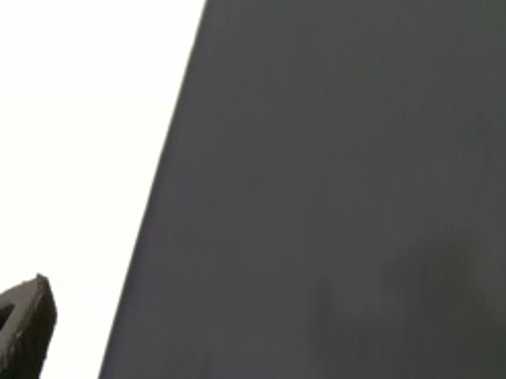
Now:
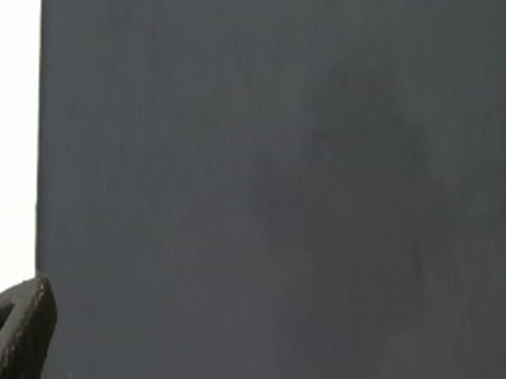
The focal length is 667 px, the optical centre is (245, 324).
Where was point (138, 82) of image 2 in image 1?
[281, 59]
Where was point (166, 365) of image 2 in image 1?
[254, 300]
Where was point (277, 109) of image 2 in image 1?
[405, 97]
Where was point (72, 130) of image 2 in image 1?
[213, 88]
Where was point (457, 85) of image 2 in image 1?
out of view
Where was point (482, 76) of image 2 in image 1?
out of view
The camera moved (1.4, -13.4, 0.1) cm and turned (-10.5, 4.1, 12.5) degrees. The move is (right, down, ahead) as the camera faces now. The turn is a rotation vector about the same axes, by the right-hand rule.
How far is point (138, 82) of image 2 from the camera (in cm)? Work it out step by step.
Match in image 1: (281, 59)
Lens distortion: small
Without the rotation = (281, 59) rotated by (10.5, -4.1, -12.5) degrees = (156, -92)
Shift in y = -92 − 82 = -174 px
Pixels from centre = -92 − 324 = -416 px
Depth = (focal length × move down − pixels from centre × move ahead) ÷ shift = (667 × (-13.4) − (-416) × 0.1) ÷ (-174) = (-8937.8 − (-41.6)) ÷ (-174) = -8896.2 ÷ (-174) = 51.1 cm
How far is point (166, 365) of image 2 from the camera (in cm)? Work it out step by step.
Match in image 1: (254, 300)
Lens distortion: small
Without the rotation = (254, 300) rotated by (10.5, -4.1, -12.5) degrees = (187, 180)
Shift in y = 180 − 365 = -185 px
Pixels from centre = 180 − 324 = -144 px
Depth = (focal length × move down − pixels from centre × move ahead) ÷ shift = (667 × (-13.4) − (-144) × 0.1) ÷ (-185) = (-8937.8 − (-14.4)) ÷ (-185) = -8923.4 ÷ (-185) = 48.2 cm
